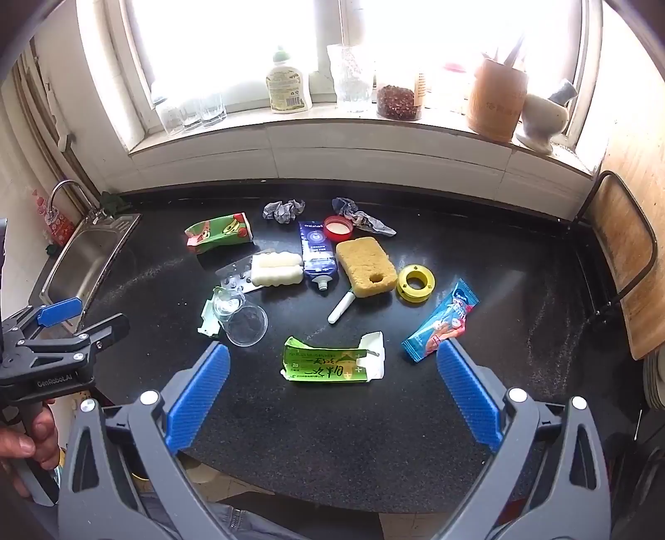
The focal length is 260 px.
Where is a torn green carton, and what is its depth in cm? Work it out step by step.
Pixel: (333, 363)
Edge pixels: (282, 361), (385, 356)
Span in the image = √((385 - 282)² + (361 - 356)²) = 103 px
Actual span ≈ 12.8 cm
Distance = focal length · actual span / span in the image = 260 · 12.8 / 103 = 32.3 cm
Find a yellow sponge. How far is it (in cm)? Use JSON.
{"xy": [365, 266], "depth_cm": 35.2}
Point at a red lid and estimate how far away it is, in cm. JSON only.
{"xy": [338, 228], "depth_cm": 42.7}
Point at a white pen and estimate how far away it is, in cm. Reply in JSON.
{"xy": [341, 308], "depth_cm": 34.6}
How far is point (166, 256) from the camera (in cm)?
44.9
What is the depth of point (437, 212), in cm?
45.1
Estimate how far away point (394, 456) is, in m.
0.239
